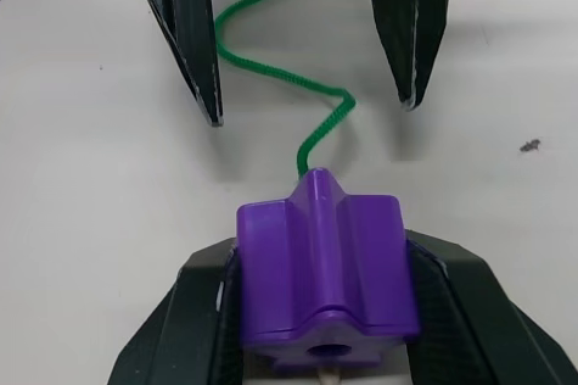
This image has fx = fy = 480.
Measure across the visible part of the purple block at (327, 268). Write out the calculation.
True size ≈ 3.5 cm
Opposite edges: (324, 169), (331, 363)
Size in the image = sqrt((331 - 324)^2 + (363 - 169)^2) = 194 px
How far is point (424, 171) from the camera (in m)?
0.121
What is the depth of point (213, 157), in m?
0.121
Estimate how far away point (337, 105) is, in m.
0.132
